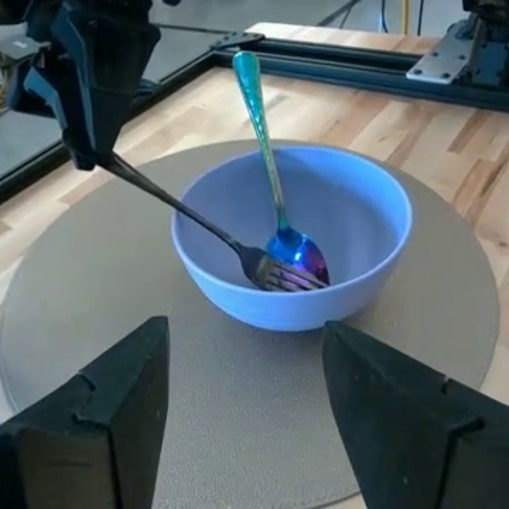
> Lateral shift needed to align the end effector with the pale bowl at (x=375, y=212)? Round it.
10 centimeters to the right, roughly.
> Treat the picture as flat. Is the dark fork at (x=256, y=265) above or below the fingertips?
In the picture, the dark fork at (x=256, y=265) is above the fingertips.
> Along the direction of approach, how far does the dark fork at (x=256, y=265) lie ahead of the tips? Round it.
Looks like 19 centimeters.
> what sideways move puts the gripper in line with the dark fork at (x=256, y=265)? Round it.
That's 2 centimeters to the right.
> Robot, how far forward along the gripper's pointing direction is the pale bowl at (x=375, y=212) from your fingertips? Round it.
It's 20 centimeters.
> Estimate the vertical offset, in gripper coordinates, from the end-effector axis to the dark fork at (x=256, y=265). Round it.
The gripper should go 5 centimeters down.
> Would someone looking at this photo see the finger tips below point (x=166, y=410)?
No.
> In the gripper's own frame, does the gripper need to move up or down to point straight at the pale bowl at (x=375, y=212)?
The gripper should go down.
